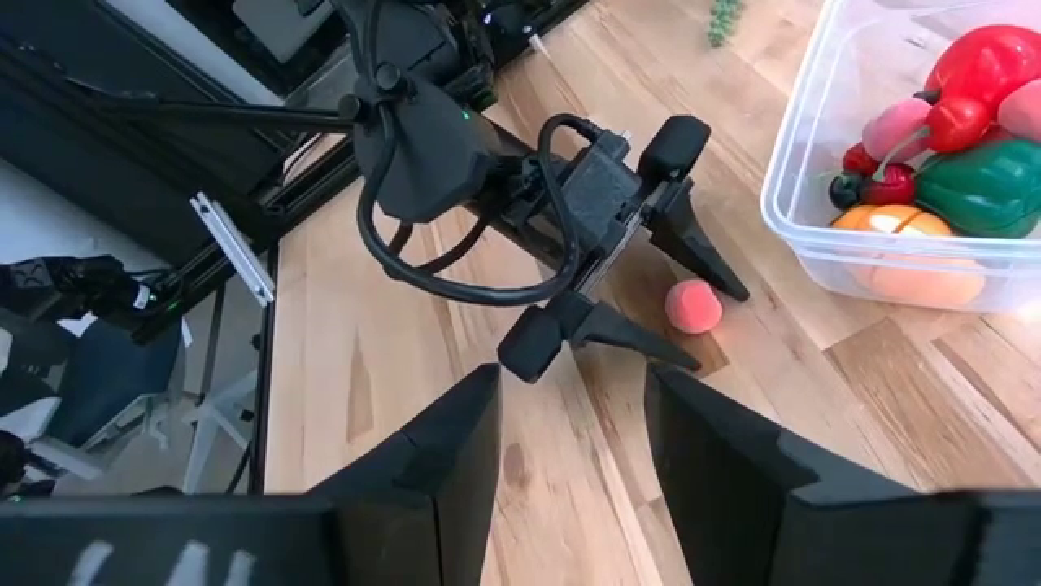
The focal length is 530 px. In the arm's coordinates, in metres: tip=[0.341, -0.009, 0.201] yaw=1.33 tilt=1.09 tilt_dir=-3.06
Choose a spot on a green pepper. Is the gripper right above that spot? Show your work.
Green pepper: pixel (981, 181)
Going straight down, the gripper lands at: (782, 555)
Error right in the picture ≈ 0.135 m
Error up in the picture ≈ 0.138 m
Picture right, in the arm's axes = (cos(yaw), sin(yaw)) = (cos(1.33), sin(1.33)) = (0.238, 0.971)
Picture up, in the arm's axes = (-sin(yaw), cos(yaw)) = (-0.971, 0.238)
Move = error right × picture right + error up × picture up = 0.135 × (0.238, 0.971) + 0.138 × (-0.971, 0.238) = (-0.102, 0.164) m
Goal = tip + move = (0.341, -0.009) + (-0.102, 0.164) = (0.239, 0.155) m
Distance to move = √((-0.102)² + 0.164²) = 0.193 m
Lined up (within 0.02 m)? 0.193 ≥ 0.02, so no
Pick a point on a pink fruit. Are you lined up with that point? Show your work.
Pink fruit: pixel (898, 122)
Going straight down, the gripper lands at: (782, 555)
Error right in the picture ≈ 0.119 m
Error up in the picture ≈ 0.186 m
Picture right, in the arm's axes = (cos(yaw), sin(yaw)) = (cos(1.33), sin(1.33)) = (0.238, 0.971)
Picture up, in the arm's axes = (-sin(yaw), cos(yaw)) = (-0.971, 0.238)
Move = error right × picture right + error up × picture up = 0.119 × (0.238, 0.971) + 0.186 × (-0.971, 0.238) = (-0.152, 0.160) m
Goal = tip + move = (0.341, -0.009) + (-0.152, 0.160) = (0.189, 0.151) m
Distance to move = √((-0.152)² + 0.160²) = 0.221 m
Lined up (within 0.02 m)? 0.221 ≥ 0.02, so no
